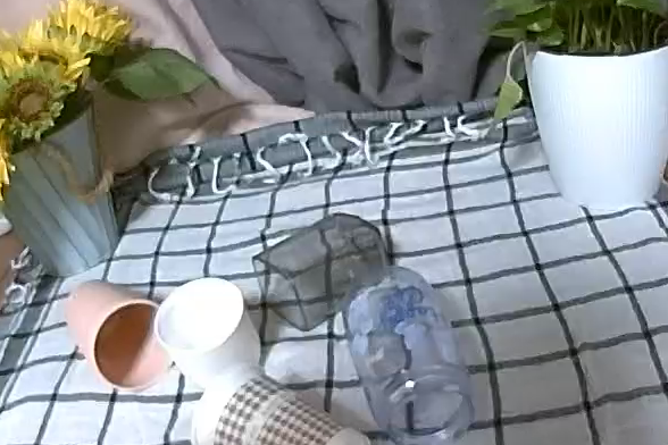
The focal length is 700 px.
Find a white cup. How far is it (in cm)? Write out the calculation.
Location: (206, 332)
Opposite edges: (164, 348), (250, 317)
Apparent size = sqrt((250 - 164)**2 + (348 - 317)**2) = 91 px
True size ~ 6.4 cm
Depth = focal length * true size / apparent size = 700 * 6.4 / 91 = 49.2 cm
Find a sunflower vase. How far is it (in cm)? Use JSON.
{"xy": [55, 203], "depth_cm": 63.0}
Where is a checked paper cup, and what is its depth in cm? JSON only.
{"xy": [250, 428], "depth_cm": 39.1}
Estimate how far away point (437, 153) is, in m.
0.741
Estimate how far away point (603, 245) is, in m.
0.568
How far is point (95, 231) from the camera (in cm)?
68.3
